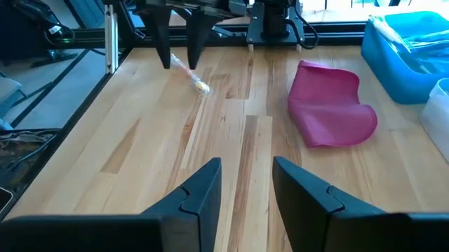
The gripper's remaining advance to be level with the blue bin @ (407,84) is 0.25 m.
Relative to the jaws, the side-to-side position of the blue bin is 0.26 m to the right.
